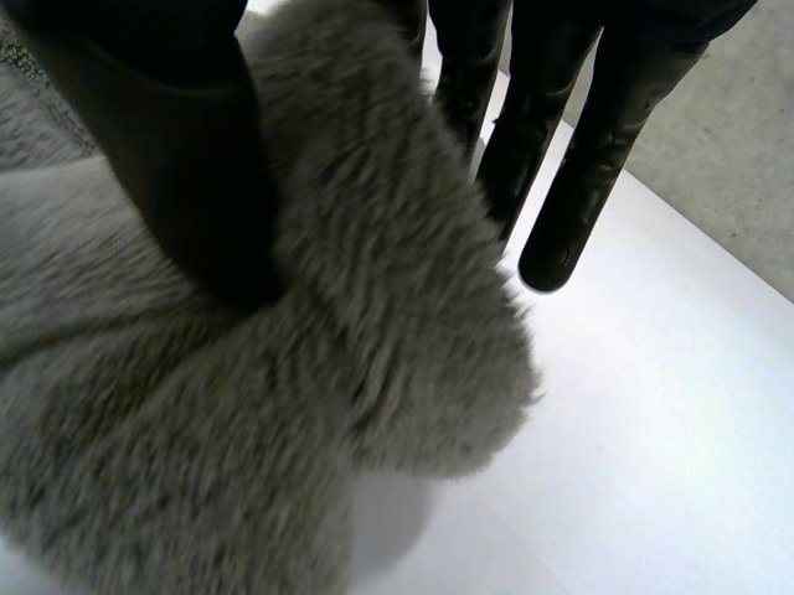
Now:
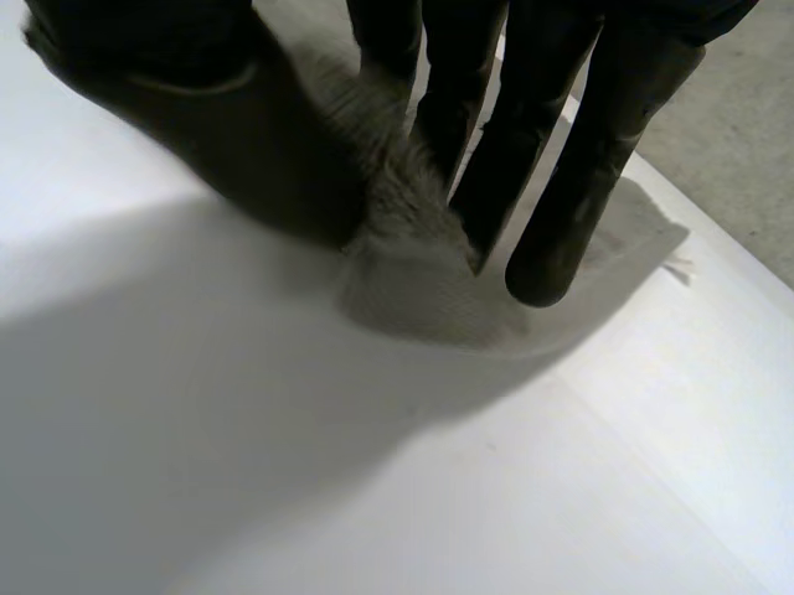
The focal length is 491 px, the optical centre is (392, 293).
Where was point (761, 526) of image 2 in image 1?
[612, 550]
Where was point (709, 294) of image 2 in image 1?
[646, 310]
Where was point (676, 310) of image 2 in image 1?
[591, 333]
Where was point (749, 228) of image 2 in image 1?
[730, 230]
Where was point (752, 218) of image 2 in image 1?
[732, 220]
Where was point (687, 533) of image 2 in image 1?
[512, 561]
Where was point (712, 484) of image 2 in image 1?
[565, 511]
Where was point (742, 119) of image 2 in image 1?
[714, 121]
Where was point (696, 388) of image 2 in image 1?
[583, 415]
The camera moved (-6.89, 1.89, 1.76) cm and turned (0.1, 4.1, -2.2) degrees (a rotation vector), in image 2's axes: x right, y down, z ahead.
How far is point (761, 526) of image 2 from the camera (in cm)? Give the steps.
In image 1: (612, 550)
Lens distortion: small
With the camera's turn undone = (612, 550) rotated by (-0.1, -4.1, 2.2) degrees = (562, 551)
Parallax in x = 562 − 761 = -199 px
Pixels from centre = 562 − 392 = 170 px
Depth = (focal length × move right − pixels from centre × move ahead) ÷ parallax = (491 × (-6.89) − 170 × 1.76) ÷ (-199) = (-3382.99 − 299.2) ÷ (-199) = -3682.19 ÷ (-199) = 18.5 cm
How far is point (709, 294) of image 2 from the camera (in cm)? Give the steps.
In image 1: (646, 310)
Lens distortion: small
With the camera's turn undone = (646, 310) rotated by (-0.1, -4.1, 2.2) degrees = (602, 319)
Parallax in x = 602 − 709 = -107 px
Pixels from centre = 602 − 392 = 210 px
Depth = (focal length × move right − pixels from centre × move ahead) ÷ parallax = (491 × (-6.89) − 210 × 1.76) ÷ (-107) = (-3382.99 − 369.6) ÷ (-107) = -3752.59 ÷ (-107) = 35.1 cm
